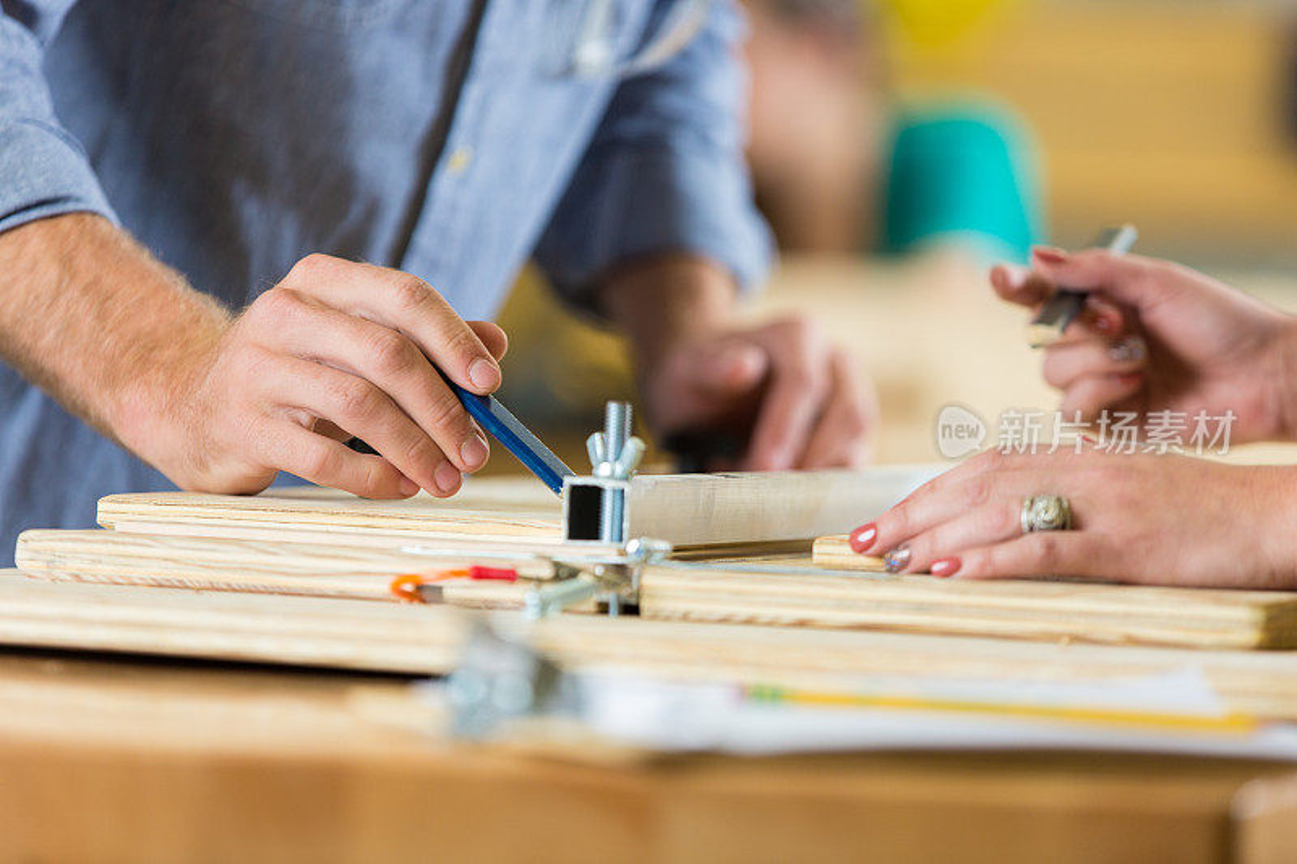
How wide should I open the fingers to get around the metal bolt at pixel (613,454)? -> approximately 1.1 cm
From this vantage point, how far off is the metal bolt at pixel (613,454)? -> approximately 84.2 cm
